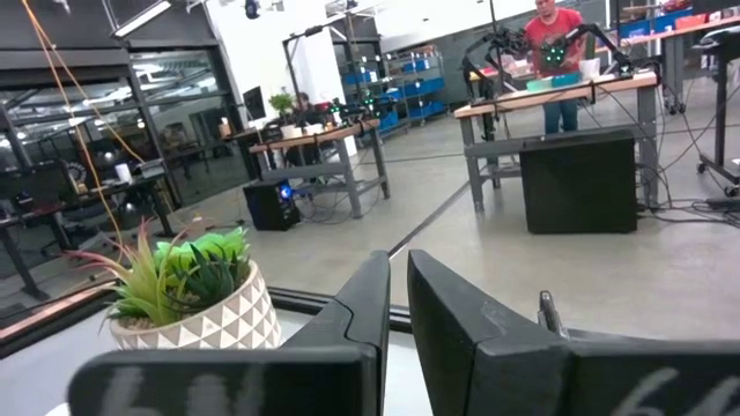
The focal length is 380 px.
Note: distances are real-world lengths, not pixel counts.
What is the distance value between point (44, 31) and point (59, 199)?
1.70 meters

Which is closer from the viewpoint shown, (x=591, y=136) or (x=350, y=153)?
(x=591, y=136)

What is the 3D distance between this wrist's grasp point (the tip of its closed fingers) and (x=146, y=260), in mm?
266

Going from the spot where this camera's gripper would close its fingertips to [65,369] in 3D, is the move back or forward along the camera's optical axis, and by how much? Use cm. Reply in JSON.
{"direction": "forward", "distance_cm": 38.2}

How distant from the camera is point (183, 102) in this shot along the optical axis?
15.086ft

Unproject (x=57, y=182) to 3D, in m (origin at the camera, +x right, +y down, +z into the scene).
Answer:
(-2.565, -0.194, 3.085)

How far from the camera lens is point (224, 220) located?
3.99 meters

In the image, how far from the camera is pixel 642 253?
189.1 centimetres

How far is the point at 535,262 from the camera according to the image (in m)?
2.04

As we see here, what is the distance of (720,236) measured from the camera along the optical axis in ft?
6.16

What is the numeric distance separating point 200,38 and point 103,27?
112.8cm

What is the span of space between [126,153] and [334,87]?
7.158 feet

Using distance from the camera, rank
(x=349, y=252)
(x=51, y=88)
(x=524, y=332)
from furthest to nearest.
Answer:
(x=51, y=88), (x=349, y=252), (x=524, y=332)

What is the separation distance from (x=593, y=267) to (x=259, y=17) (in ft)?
12.87

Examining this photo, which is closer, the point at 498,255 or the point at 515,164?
the point at 498,255

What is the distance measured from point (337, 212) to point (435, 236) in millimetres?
1262

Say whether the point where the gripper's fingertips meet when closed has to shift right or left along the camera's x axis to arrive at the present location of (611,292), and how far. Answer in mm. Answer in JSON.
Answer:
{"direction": "right", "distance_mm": 1076}

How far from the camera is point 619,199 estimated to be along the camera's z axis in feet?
6.68

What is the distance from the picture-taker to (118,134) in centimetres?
395.4

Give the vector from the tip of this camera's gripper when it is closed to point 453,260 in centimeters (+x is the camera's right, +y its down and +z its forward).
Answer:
(50.9, 31.3, 216.9)

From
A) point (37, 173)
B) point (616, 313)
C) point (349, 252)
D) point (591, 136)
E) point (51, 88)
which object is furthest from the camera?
point (51, 88)

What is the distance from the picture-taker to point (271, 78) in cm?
413.6

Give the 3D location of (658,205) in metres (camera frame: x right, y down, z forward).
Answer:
(1.802, -0.002, 2.313)

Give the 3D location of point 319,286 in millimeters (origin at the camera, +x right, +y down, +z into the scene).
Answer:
(-294, 493, 2318)

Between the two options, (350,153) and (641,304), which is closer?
(641,304)

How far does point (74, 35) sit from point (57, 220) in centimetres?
182.9

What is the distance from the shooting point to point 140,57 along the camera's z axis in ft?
13.86
